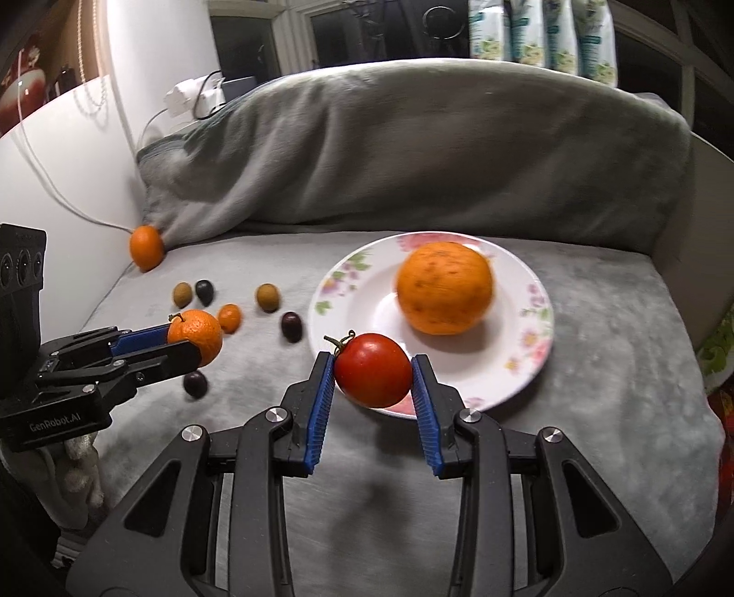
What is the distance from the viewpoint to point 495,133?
22.1 centimetres

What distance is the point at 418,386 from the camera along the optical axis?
10.0 centimetres

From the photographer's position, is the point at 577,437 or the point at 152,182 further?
the point at 152,182

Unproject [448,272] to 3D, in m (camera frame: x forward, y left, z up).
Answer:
(0.173, -0.050, 0.011)

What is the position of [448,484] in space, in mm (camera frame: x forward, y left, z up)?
(127, -45, -110)

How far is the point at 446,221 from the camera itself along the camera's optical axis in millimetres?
307

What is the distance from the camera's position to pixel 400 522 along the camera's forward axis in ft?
0.377

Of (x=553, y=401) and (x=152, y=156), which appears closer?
(x=553, y=401)

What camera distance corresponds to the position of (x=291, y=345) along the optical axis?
22.6 centimetres

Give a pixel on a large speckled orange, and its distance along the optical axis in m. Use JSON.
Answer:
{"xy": [444, 287], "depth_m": 0.170}

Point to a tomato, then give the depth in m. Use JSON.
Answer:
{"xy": [373, 377], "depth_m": 0.104}

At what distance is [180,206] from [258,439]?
1.544 ft

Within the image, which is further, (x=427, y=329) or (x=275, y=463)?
(x=427, y=329)

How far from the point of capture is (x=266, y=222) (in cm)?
37.3

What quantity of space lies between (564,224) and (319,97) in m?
0.296

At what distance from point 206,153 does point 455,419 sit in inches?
15.44

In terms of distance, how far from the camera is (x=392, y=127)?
244 millimetres

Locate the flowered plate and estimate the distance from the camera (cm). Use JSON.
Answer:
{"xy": [528, 294], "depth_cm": 19.5}

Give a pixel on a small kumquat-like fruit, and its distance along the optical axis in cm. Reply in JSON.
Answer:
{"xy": [230, 318], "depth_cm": 24.0}

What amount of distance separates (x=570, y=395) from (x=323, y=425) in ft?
0.555

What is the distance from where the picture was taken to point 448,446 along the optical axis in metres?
0.069
